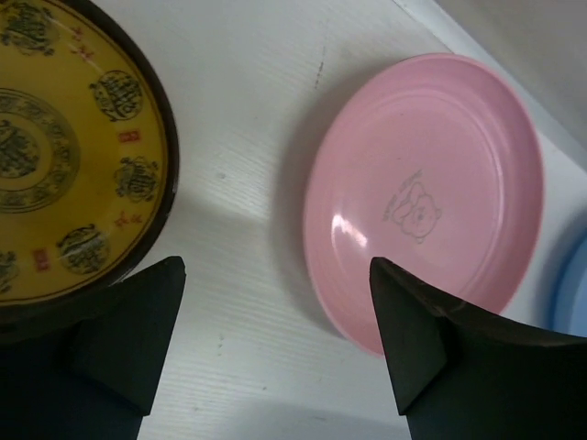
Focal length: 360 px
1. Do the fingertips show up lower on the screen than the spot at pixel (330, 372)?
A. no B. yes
A
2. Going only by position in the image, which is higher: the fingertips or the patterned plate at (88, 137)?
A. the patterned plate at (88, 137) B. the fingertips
A
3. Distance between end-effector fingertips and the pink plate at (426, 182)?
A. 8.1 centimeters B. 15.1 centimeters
B
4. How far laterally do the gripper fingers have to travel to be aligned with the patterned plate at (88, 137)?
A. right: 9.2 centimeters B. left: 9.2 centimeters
B
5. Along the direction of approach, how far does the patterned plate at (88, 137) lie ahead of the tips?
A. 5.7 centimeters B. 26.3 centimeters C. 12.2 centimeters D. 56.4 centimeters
A
